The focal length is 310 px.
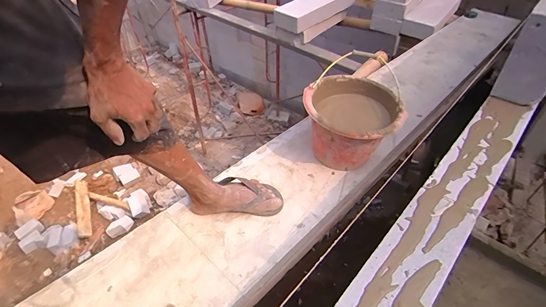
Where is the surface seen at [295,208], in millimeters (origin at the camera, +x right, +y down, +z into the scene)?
(58, 145, 816)

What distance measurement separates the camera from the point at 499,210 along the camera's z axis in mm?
2271

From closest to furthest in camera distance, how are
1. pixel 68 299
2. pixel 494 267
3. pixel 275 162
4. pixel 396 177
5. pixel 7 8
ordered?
pixel 7 8
pixel 68 299
pixel 275 162
pixel 494 267
pixel 396 177

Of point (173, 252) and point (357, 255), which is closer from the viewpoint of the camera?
point (173, 252)

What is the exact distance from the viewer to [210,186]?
2.374 ft

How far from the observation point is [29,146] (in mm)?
496

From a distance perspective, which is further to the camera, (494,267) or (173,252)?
(494,267)

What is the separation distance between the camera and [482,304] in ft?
6.43

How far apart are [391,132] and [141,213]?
2393mm

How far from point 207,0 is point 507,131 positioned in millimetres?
2051

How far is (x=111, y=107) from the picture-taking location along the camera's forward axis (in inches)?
17.07

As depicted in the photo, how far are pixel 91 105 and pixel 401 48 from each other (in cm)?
193.4

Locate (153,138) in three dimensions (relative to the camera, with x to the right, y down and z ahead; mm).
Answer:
(-221, -28, 578)

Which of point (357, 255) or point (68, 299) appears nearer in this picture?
point (68, 299)

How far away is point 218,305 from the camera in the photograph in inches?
25.07

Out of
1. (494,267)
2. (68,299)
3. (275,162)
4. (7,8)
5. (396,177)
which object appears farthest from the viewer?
(396,177)

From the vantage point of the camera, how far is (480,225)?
2.27 metres

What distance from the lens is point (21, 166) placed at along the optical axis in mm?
521

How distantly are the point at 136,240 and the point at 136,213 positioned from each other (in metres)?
2.09

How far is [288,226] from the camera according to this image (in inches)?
30.87

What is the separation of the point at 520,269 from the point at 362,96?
188.9cm

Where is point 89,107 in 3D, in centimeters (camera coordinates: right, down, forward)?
(-25.9, -6.4, 43.9)

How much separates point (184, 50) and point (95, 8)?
2.49m
